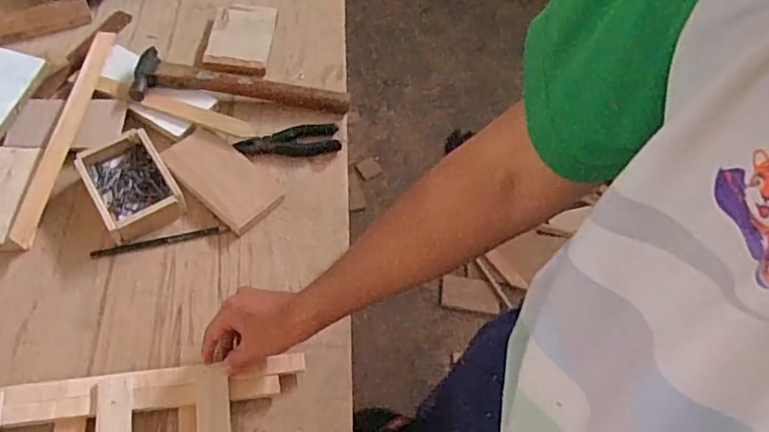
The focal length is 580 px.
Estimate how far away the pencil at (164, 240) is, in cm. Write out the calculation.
Edges: (89, 255), (222, 229)
True size across the line of sight: about 16.6 cm
Apparent size = sqrt((222 - 89)^2 + (255 - 229)^2) = 136 px
Depth = focal length * true size / apparent size = 580 * 16.6 / 136 = 70.8 cm
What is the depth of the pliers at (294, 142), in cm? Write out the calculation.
Edges: (233, 147), (338, 130)
True size across the line of sight: about 14.7 cm
Apparent size = sqrt((338 - 233)^2 + (147 - 130)^2) = 106 px
Depth = focal length * true size / apparent size = 580 * 14.7 / 106 = 80.4 cm
